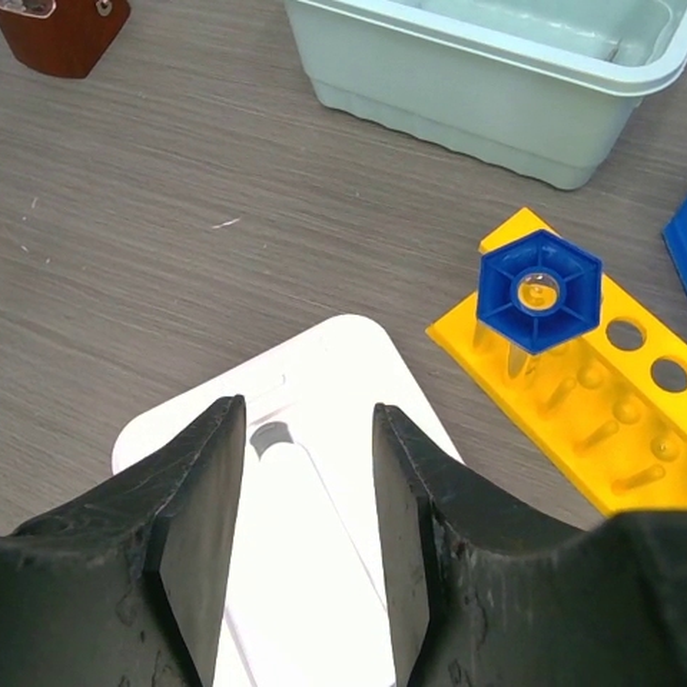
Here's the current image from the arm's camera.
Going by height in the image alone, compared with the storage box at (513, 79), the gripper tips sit lower.
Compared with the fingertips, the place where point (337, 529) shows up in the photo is lower.
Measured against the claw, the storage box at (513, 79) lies right.
